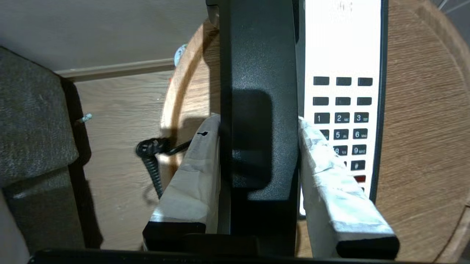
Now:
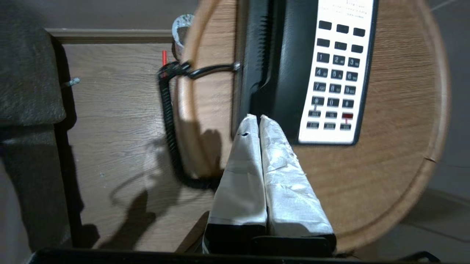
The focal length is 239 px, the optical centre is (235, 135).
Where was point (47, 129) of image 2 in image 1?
[60, 171]
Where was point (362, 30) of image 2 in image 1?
[369, 79]
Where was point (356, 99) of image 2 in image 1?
[368, 159]
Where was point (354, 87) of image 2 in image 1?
[364, 145]
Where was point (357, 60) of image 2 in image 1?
[366, 114]
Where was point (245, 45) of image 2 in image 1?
hidden
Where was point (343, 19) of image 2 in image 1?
[343, 71]
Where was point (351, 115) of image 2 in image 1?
[363, 177]
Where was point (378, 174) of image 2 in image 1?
[404, 231]
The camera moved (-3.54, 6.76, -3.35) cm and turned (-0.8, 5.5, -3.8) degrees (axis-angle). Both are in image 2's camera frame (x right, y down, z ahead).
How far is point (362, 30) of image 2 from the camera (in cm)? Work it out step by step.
In image 1: (369, 79)
Lens distortion: small
Without the rotation = (369, 79) rotated by (0.8, -5.5, 3.8) degrees = (344, 86)
Parallax in y = 86 − 30 = 56 px
Pixels from centre = 86 − 135 = -49 px
Depth = (focal length × move down − pixels from centre × move ahead) / parallax = (239 × 6.76 − (-49) × (-3.35)) / 56 = (1615.64 − 164.15) / 56 = 1451.49 / 56 = 25.9 cm
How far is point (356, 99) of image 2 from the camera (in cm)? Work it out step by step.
In image 1: (368, 159)
Lens distortion: small
Without the rotation = (368, 159) rotated by (0.8, -5.5, 3.8) degrees = (338, 162)
Parallax in y = 162 − 99 = 63 px
Pixels from centre = 162 − 135 = 27 px
Depth = (focal length × move down − pixels from centre × move ahead) / parallax = (239 × 6.76 − 27 × (-3.35)) / 63 = (1615.64 − (-90.45)) / 63 = 1706.09 / 63 = 27.1 cm
